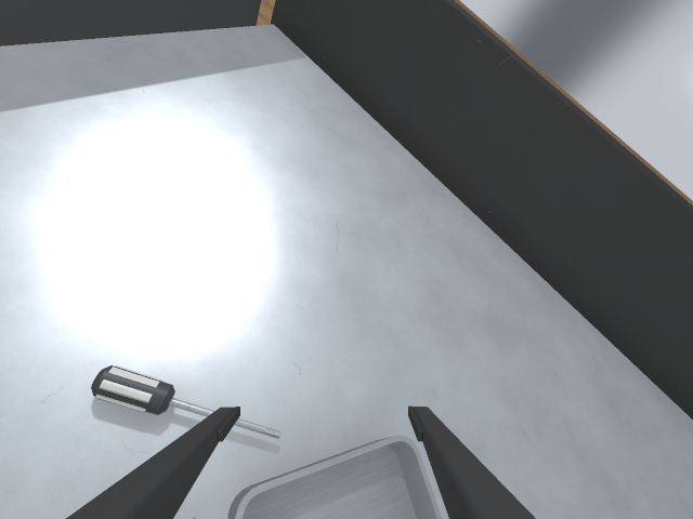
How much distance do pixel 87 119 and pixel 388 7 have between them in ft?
1.11

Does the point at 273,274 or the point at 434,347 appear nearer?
the point at 273,274

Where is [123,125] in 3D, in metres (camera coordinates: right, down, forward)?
(-0.196, -0.118, 0.309)

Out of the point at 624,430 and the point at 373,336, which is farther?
the point at 624,430

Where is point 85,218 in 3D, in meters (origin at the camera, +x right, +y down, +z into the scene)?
(-0.189, -0.029, 0.254)

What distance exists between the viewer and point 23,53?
306 millimetres

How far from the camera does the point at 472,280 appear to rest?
39.1 cm

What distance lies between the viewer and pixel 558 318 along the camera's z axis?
0.42 metres

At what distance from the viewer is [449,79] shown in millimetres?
405

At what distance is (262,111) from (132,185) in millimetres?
173

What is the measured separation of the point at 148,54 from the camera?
1.209ft

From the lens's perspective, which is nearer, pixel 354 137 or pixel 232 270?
pixel 232 270

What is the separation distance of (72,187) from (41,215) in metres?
0.03

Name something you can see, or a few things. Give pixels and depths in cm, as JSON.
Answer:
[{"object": "screwdriver", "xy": [152, 396], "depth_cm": 20.0}]

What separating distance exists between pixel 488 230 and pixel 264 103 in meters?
0.32

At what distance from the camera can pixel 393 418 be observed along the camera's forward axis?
0.887 feet

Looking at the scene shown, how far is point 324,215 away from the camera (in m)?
0.35

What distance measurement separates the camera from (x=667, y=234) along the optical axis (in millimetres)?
353
